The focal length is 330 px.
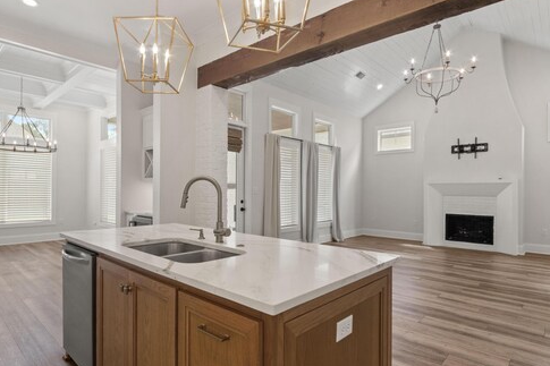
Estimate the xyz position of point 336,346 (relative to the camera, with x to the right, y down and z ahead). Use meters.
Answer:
(0.23, 0.62, 1.23)

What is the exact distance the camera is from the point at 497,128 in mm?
6646

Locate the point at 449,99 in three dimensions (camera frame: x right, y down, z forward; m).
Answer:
(3.81, -1.82, 7.32)

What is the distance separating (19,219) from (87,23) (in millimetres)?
5431

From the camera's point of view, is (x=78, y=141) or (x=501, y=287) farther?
(x=78, y=141)

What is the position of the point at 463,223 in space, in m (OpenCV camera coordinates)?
(4.02, 0.88, 7.08)

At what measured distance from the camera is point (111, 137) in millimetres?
7376

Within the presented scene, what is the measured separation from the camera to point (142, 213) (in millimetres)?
4507

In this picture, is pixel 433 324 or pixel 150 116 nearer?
pixel 433 324

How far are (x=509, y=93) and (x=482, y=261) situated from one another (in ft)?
11.0

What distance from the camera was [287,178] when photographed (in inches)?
265

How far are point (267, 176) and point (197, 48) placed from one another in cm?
252

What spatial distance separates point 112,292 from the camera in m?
1.73

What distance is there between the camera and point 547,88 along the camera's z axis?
258 inches

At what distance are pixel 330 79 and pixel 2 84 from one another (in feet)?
20.6

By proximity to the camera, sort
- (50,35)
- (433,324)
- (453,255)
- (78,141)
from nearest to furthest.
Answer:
(433,324) → (50,35) → (453,255) → (78,141)

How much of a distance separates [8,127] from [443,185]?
30.6 ft

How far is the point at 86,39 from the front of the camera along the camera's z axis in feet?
13.8

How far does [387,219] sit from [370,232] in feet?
2.02

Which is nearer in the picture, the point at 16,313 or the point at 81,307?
the point at 81,307

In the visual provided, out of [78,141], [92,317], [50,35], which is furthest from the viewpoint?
[78,141]

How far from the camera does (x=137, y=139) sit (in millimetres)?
4846

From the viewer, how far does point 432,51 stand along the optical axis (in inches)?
292
